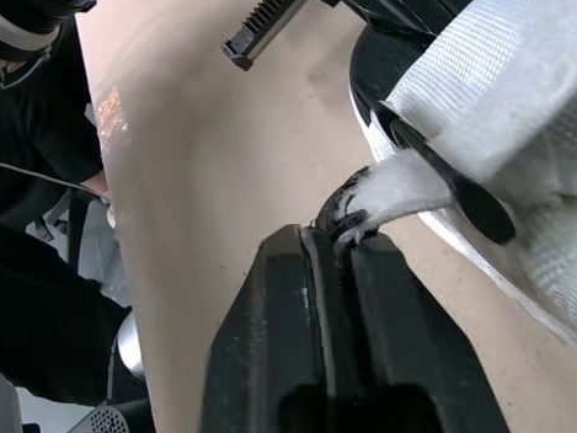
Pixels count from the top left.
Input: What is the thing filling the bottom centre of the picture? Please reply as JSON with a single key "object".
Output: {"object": "black gripper jaws"}
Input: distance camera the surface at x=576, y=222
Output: 8.2cm
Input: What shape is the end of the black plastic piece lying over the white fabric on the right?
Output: Rounded, like a paddle
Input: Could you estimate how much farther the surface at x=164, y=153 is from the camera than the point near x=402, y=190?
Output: 19.8cm
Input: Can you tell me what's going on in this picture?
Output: A black gripper is pinching a piece of white material above a beige tabletop, with more white fabric and black plastic pieces nearby and someone in dark clothing at the left.
